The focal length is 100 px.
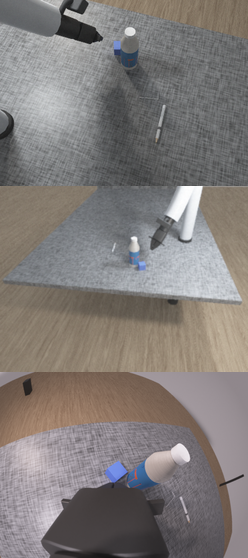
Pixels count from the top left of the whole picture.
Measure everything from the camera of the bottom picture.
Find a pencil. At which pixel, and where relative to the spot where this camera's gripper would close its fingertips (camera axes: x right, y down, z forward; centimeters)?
(184, 508), offset (23.4, 13.1, 14.6)

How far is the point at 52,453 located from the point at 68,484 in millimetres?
96

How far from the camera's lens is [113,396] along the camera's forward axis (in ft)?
4.81

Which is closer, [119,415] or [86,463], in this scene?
[86,463]

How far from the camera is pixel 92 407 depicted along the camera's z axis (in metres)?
1.17

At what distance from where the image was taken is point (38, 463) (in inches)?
7.08

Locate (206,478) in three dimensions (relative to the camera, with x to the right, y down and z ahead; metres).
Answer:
(0.505, 0.083, 0.441)

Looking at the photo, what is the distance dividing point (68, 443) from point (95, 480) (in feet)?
0.42

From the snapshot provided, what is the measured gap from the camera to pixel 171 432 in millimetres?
450

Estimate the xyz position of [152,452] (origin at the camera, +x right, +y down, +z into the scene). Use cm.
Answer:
(10.0, -4.4, 33.1)

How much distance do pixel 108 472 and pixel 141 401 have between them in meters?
2.12

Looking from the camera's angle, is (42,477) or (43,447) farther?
(43,447)

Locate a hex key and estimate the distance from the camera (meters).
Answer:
[171, 499], 0.279 meters

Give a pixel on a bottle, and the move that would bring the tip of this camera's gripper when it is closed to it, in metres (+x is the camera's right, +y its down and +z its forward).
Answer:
(157,468), offset (0.065, -0.023, 0.010)

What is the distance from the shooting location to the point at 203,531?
283 mm

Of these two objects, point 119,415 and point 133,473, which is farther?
point 119,415

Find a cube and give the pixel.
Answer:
[115,472]

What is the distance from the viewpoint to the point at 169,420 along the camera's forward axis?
187.8 centimetres

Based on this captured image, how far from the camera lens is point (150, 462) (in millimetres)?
155

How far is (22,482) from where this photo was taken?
14.4 centimetres

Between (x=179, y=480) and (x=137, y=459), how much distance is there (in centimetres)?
19.3
